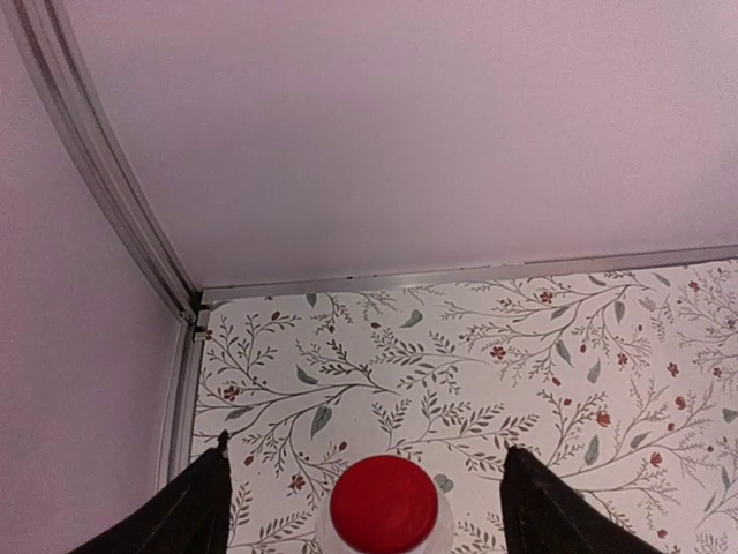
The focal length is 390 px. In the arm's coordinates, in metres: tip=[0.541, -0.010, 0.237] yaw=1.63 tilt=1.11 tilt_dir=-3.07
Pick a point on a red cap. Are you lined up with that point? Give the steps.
Red cap: pixel (385, 496)
Spot straight below the gripper: (367, 478)
Error right in the picture ≈ 0.005 m
Error up in the picture ≈ -0.005 m
Picture right, in the arm's axes = (cos(yaw), sin(yaw)) = (cos(1.63), sin(1.63)) = (-0.059, 0.998)
Picture up, in the arm's axes = (-sin(yaw), cos(yaw)) = (-0.998, -0.059)
Move = error right · picture right + error up · picture up = 0.005 · (-0.059, 0.998) + (-0.005) · (-0.998, -0.059) = (0.005, 0.005) m
Target = tip + move = (0.541, -0.010) + (0.005, 0.005) = (0.546, -0.005) m
Length of the move = √(0.005² + 0.005²) = 0.007 m
Lined up (within 0.02 m)? 0.007 < 0.02, so yes
